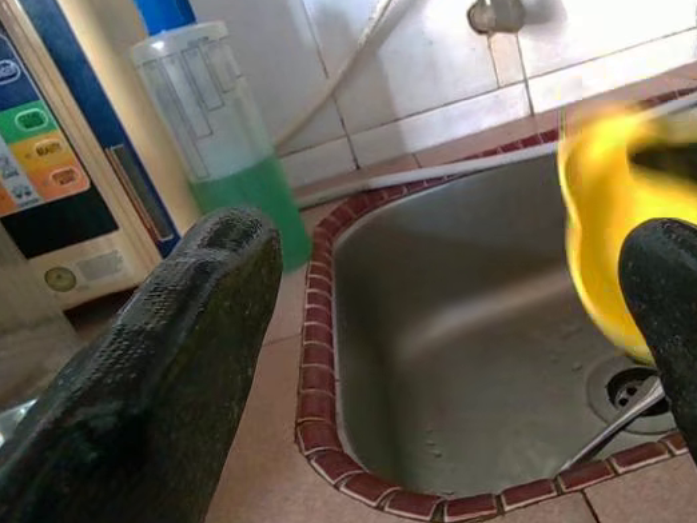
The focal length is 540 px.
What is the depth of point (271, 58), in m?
0.503
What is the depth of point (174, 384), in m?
0.062
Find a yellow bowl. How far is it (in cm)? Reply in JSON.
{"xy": [612, 194], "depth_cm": 25.2}
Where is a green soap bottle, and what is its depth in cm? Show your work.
Location: (187, 67)
Opposite edges: (173, 137), (254, 105)
Size in pixels = √((254 − 173)² + (137 − 105)²) = 87 px
Real size ≈ 5.4 cm
Depth = focal length × real size / size in pixels = 540 × 5.4 / 87 = 33.5 cm
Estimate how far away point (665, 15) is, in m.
0.557
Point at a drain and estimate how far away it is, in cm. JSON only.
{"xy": [614, 380], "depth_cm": 41.0}
